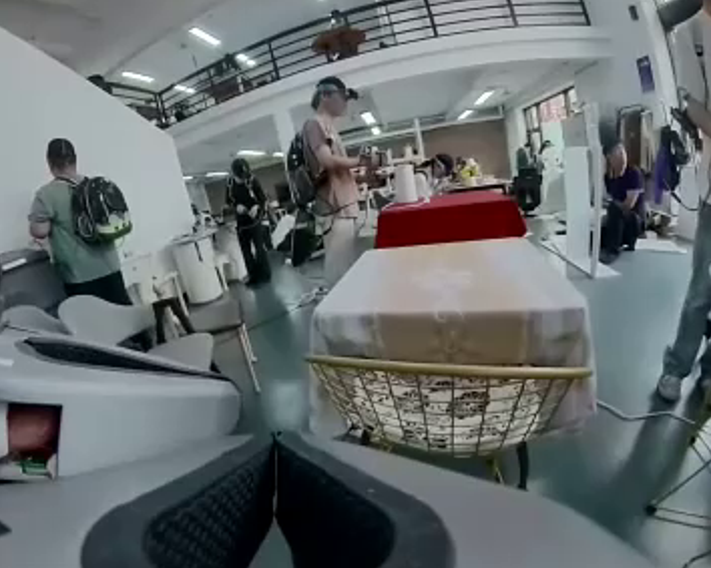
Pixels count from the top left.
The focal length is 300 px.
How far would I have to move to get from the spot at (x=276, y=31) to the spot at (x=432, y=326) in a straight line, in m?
5.489 m
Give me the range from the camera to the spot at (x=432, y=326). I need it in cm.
67.0 cm
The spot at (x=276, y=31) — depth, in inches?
155.8 in
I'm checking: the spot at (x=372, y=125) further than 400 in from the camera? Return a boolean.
false
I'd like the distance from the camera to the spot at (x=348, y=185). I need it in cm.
182.5 cm
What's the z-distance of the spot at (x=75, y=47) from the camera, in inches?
102.8 in
